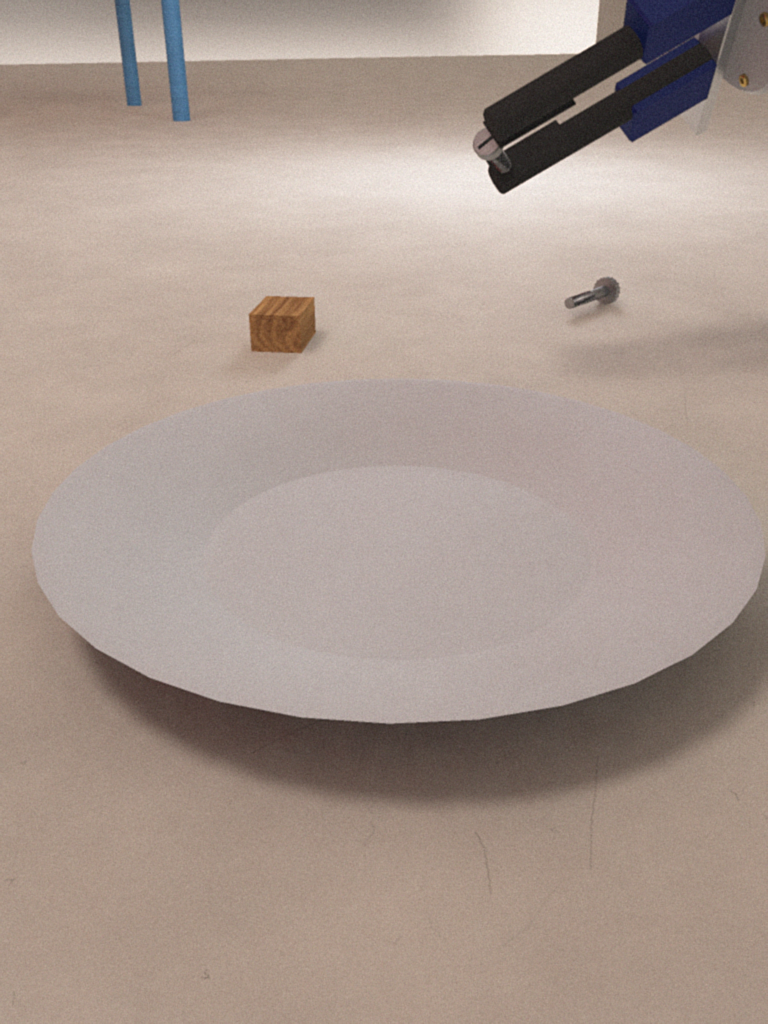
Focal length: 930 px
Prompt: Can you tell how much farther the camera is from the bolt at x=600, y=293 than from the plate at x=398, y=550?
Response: 9.1in

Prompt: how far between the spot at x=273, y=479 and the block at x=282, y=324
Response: 5.8in

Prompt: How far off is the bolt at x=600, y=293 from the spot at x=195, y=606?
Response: 13.3in

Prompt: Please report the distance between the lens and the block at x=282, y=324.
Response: 16.7in

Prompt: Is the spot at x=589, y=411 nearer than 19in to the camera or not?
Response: yes

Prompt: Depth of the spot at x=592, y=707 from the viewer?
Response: 8.1in

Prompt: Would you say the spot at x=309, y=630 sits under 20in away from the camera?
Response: yes

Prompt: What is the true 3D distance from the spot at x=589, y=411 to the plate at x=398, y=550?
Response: 3.7in

